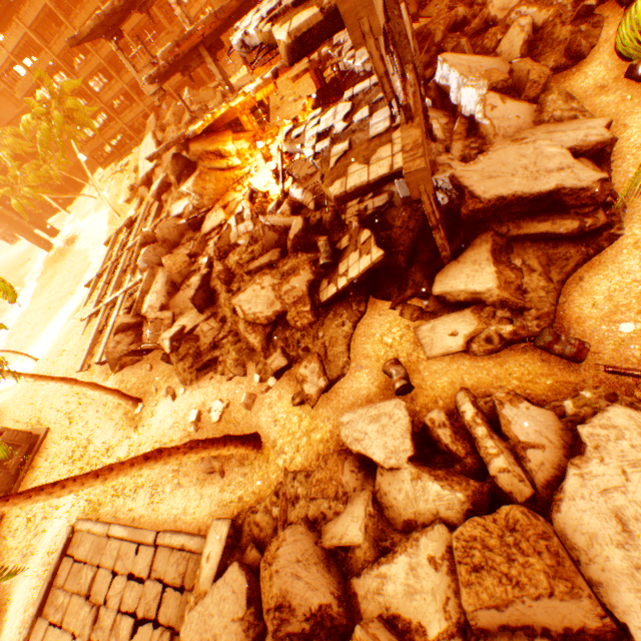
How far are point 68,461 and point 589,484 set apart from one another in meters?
20.6

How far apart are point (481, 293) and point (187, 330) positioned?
10996 mm

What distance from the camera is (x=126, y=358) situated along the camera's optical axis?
53.9ft

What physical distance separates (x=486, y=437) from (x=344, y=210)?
9.18 meters

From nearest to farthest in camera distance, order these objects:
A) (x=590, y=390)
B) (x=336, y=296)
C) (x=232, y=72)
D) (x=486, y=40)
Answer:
1. (x=590, y=390)
2. (x=336, y=296)
3. (x=486, y=40)
4. (x=232, y=72)

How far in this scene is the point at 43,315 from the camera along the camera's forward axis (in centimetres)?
3975

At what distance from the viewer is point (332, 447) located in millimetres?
8672

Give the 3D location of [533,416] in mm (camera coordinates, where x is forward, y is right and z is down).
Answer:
(6711, 4456, 2003)

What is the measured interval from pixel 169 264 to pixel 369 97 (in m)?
12.5

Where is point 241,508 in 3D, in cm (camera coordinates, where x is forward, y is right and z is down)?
(927, -227, 543)

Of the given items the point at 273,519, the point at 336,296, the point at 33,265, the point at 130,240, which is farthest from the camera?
the point at 33,265

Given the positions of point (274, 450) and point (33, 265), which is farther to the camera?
point (33, 265)

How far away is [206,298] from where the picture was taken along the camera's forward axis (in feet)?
45.6

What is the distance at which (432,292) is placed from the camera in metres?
8.94

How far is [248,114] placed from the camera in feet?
66.0

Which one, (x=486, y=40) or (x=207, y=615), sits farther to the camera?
(x=486, y=40)

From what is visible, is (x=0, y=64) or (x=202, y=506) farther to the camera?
(x=0, y=64)

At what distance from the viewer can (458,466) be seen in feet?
21.7

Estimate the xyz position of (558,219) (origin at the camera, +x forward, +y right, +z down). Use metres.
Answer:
(7.92, 5.88, -2.49)

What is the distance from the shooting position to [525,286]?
791 centimetres

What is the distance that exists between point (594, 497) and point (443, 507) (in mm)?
2379

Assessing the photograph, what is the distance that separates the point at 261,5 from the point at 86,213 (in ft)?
183

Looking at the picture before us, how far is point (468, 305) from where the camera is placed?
28.3ft
